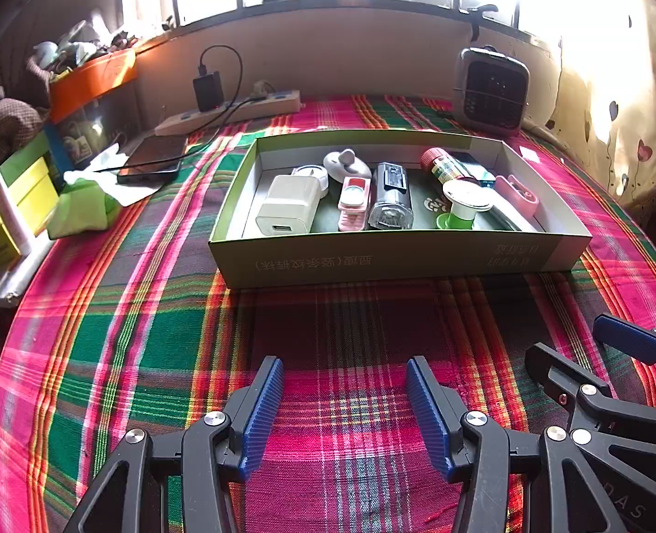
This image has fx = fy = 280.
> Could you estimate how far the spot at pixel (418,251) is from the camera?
141 millimeters
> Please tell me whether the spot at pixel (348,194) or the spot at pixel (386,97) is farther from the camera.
the spot at pixel (386,97)
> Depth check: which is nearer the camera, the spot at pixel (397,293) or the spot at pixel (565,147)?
the spot at pixel (397,293)
